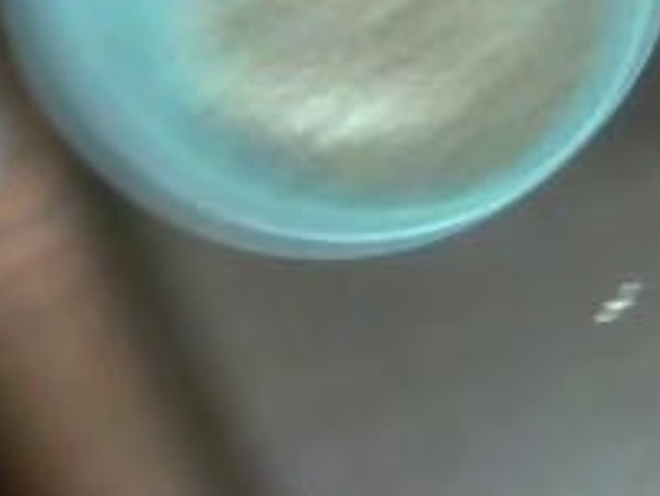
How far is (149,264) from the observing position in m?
0.257

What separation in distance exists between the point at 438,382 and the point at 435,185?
46 millimetres

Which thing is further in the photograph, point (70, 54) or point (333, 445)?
point (333, 445)

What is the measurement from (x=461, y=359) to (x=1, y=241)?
0.343ft

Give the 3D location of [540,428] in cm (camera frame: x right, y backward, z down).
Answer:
(4.7, -24.0, 4.1)

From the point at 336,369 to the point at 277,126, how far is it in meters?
0.055

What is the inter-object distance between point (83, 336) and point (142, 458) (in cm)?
3.0

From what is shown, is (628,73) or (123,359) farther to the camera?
(123,359)

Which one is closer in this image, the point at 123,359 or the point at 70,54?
the point at 70,54

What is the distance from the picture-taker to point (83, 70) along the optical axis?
0.215 metres

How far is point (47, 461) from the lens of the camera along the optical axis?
0.260 m

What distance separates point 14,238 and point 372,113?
0.277 feet

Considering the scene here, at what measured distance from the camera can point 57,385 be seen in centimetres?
26.0

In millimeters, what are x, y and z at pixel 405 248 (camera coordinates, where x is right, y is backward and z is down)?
(18, -247, 0)

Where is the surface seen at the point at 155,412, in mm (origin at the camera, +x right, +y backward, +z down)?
(-36, -256, 36)

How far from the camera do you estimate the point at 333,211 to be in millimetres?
226

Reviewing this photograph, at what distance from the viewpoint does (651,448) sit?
236mm

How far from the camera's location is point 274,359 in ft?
0.824

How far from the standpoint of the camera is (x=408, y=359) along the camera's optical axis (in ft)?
0.807

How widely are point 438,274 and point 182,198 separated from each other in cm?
6.3

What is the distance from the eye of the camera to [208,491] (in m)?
0.253
